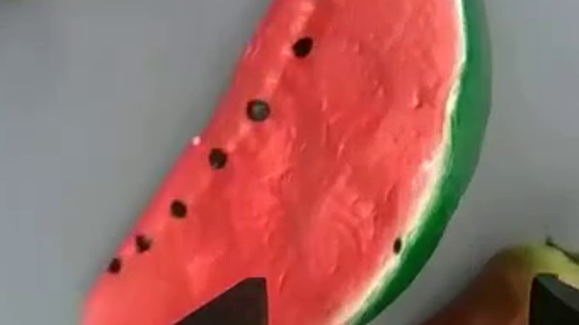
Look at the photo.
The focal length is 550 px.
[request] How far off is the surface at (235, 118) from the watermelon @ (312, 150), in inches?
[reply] About 0.8 inches.
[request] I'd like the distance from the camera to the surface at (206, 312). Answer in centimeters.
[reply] Depth: 8.8 centimeters.
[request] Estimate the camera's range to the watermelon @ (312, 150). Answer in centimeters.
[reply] The depth is 11.9 centimeters.
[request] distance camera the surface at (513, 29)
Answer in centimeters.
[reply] Looks like 13.7 centimeters.
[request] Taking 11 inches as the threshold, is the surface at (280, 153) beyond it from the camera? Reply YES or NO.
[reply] NO
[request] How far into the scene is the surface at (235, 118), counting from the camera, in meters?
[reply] The depth is 0.130 meters.
